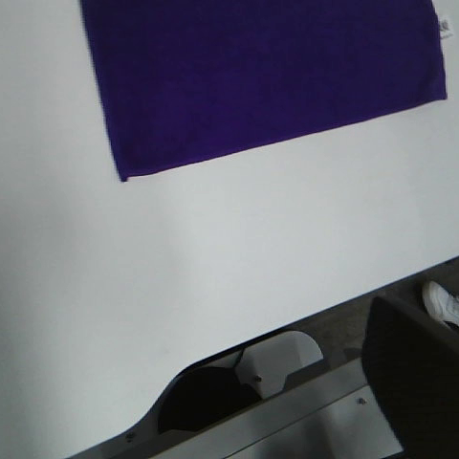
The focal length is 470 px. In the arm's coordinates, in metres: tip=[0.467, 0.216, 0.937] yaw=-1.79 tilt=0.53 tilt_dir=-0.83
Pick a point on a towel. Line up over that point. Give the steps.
Towel: at (265, 77)
Where the gripper would land: (77, 276)
Gap right in the picture ≈ 0.136 m
Gap up in the picture ≈ 0.145 m
Picture right, in the arm's axes = (cos(yaw), sin(yaw)) = (cos(-1.79), sin(-1.79)) = (-0.217, -0.976)
Picture up, in the arm's axes = (-sin(yaw), cos(yaw)) = (0.976, -0.217)
Move = gap right × picture right + gap up × picture up = 0.136 × (-0.217, -0.976) + 0.145 × (0.976, -0.217) = (0.112, -0.164) m
New position = tip + move = (0.467, 0.216) + (0.112, -0.164) = (0.579, 0.052) m
Length of the move = √(0.112² + (-0.164)²) = 0.199 m
Already lined up (within 0.02 m)? 0.199 ≥ 0.02, so no
